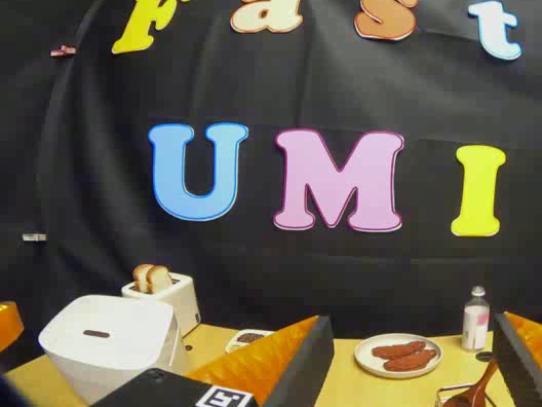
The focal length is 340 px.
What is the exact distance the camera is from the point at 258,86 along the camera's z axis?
3.035 feet

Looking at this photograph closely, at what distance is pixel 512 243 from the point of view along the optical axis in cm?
80.9

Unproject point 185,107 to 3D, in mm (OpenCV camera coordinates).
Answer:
(-280, -303, 937)

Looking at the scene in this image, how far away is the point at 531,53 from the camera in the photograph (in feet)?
2.511

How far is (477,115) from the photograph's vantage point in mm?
815

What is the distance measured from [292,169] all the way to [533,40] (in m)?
1.015

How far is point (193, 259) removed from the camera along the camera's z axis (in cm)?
99.2

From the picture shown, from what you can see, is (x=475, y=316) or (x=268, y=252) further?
(x=268, y=252)

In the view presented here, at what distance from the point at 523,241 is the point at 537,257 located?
3.83 inches

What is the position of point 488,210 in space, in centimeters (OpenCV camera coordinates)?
(63.5, 3.4, 82.1)

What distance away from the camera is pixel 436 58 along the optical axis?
834 millimetres

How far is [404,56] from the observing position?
0.854 meters

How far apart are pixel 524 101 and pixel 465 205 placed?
46.3cm

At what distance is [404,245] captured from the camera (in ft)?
2.863

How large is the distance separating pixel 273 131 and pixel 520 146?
776mm

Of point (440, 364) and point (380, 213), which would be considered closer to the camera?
point (440, 364)

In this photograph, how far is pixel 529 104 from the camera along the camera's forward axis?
30.64 inches

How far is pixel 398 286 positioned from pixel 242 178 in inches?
22.35

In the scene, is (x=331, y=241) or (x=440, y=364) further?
(x=331, y=241)

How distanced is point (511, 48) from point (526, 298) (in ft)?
3.315

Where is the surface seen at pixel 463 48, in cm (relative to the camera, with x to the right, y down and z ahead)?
(57.7, -57.6, 81.6)
